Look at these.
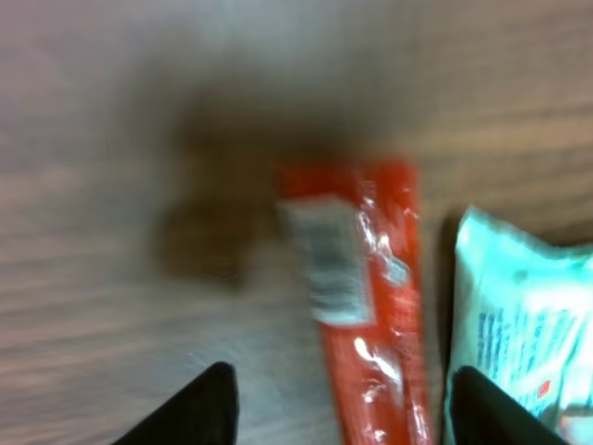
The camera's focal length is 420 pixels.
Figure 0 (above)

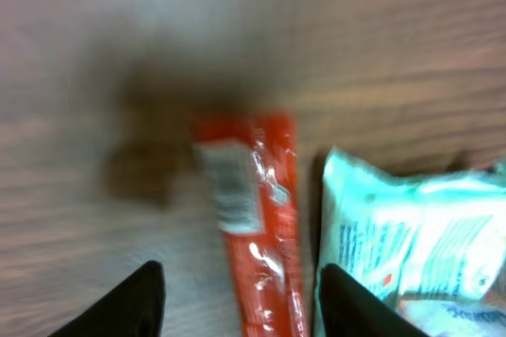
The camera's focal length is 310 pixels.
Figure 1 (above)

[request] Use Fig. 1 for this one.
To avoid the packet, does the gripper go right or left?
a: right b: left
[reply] b
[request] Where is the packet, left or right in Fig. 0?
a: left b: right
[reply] b
